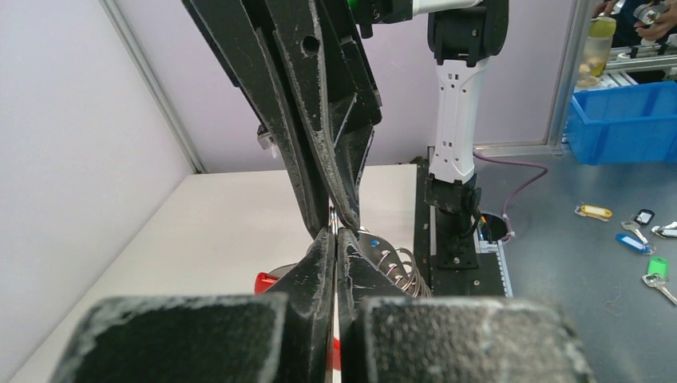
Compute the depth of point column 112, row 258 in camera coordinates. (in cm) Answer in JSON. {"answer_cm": 82.1}
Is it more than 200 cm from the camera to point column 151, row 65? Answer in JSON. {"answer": false}
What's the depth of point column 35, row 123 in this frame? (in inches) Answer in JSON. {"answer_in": 26.3}
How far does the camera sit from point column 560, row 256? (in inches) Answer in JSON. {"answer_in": 23.3}
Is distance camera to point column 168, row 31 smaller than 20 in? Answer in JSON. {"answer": false}
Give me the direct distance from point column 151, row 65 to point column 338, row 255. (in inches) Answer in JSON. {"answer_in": 40.4}
